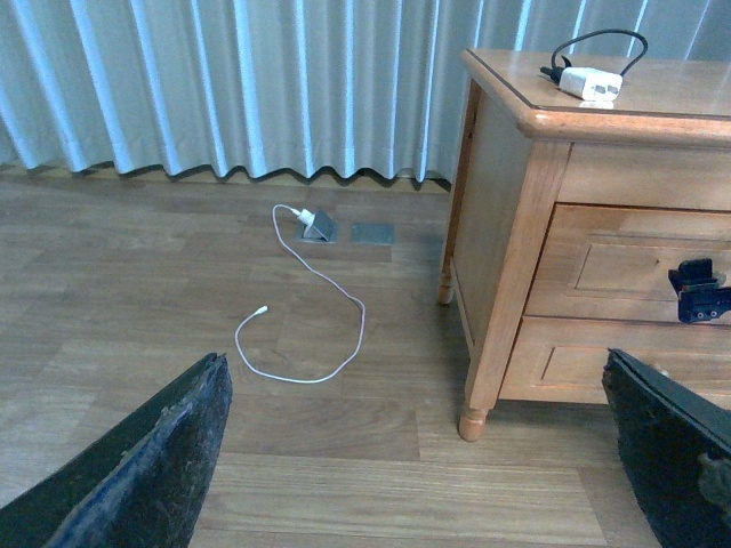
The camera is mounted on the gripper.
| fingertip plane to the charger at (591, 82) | 39 cm |
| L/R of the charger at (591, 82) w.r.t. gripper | right |
